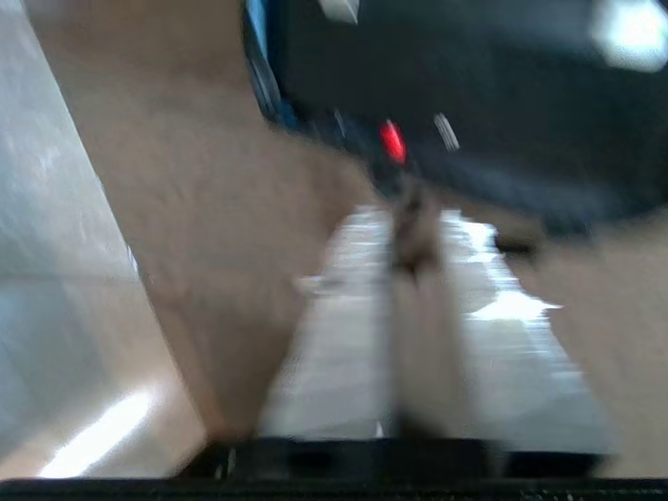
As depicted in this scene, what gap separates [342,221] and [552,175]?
0.291 meters

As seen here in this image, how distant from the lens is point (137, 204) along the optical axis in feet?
2.262

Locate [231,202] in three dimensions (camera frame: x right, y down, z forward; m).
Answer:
(-0.133, -0.063, 0.603)

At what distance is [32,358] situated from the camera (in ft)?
3.463

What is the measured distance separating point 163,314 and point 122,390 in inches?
10.88

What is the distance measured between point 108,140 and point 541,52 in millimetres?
604

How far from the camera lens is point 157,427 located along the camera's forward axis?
0.985 metres

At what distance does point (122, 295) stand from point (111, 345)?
0.136m

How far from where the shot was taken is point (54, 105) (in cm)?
67.9

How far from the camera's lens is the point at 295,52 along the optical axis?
30.7 cm

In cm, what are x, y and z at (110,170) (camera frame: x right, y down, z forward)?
(-32.4, -11.7, 68.4)

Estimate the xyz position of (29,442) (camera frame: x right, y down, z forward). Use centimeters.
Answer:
(-83.8, 53.1, 130.5)

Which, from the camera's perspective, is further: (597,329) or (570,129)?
(597,329)

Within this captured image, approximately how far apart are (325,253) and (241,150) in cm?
16.1

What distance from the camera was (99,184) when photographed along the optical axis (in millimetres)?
709

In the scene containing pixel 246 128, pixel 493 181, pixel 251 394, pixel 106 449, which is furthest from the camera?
pixel 106 449

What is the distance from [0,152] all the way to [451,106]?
798 millimetres

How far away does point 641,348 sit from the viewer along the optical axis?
427 mm

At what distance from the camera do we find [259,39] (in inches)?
12.23

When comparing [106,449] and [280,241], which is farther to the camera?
[106,449]

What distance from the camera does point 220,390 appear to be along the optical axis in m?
0.814

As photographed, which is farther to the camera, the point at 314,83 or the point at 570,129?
the point at 314,83

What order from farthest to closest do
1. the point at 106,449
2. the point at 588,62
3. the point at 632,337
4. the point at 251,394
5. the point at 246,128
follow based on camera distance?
the point at 106,449, the point at 251,394, the point at 246,128, the point at 632,337, the point at 588,62
